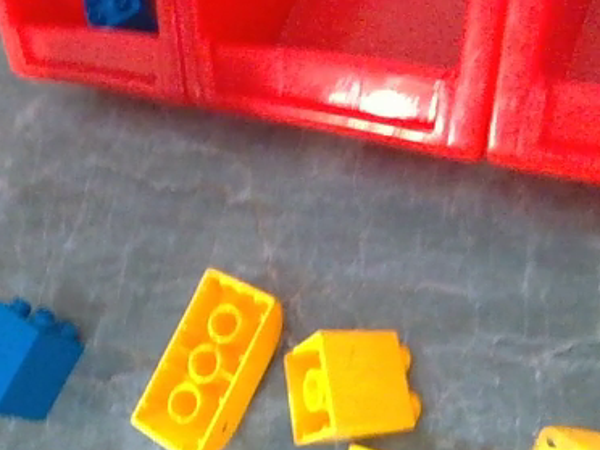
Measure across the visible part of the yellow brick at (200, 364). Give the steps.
Physical size ~ 3.6 cm
Opposite edges: (168, 348), (254, 392)
Size in pixels = sqrt((254 - 168)**2 + (392 - 348)**2) = 97 px
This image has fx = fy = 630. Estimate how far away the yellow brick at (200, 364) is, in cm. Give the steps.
Depth = focal length * physical size / size in pixels = 630 * 3.6 / 97 = 23.4 cm
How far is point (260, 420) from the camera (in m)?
0.23
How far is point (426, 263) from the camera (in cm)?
22.8
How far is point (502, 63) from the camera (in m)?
0.18
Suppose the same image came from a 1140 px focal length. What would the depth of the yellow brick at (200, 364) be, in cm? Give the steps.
Depth = focal length * physical size / size in pixels = 1140 * 3.6 / 97 = 42.3 cm
